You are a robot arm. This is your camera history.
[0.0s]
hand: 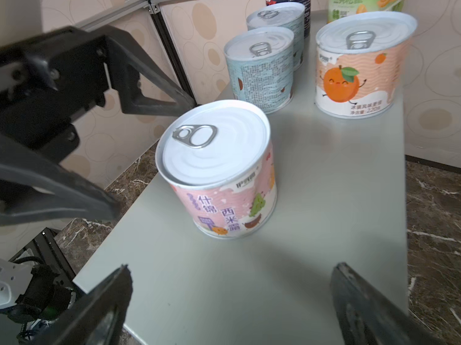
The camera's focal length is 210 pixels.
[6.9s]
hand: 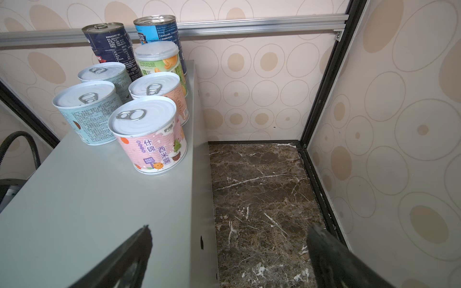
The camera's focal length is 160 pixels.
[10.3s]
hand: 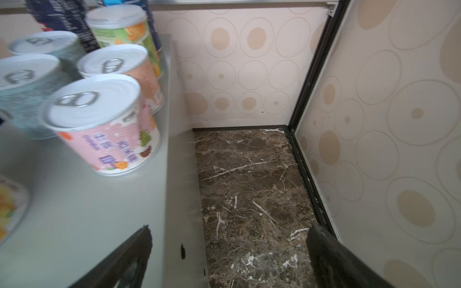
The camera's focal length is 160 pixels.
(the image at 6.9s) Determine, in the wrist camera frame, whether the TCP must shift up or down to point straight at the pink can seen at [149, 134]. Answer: up
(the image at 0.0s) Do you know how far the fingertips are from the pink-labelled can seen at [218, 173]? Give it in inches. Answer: 1.9
